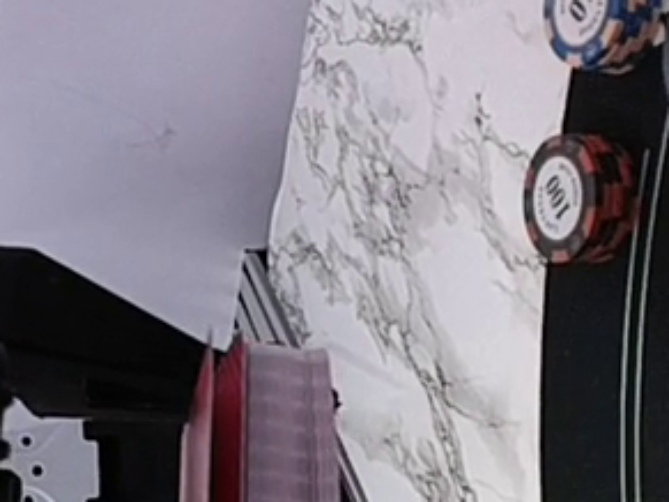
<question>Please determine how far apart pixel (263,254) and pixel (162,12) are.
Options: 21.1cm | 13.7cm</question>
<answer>21.1cm</answer>
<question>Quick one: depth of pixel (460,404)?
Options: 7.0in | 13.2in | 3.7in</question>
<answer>13.2in</answer>
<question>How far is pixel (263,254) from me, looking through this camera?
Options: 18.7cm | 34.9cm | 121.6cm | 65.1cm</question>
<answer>65.1cm</answer>
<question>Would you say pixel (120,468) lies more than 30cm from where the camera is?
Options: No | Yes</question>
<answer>Yes</answer>
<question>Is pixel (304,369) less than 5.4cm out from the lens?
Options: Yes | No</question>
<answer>No</answer>
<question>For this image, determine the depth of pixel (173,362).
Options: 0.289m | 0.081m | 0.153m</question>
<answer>0.153m</answer>
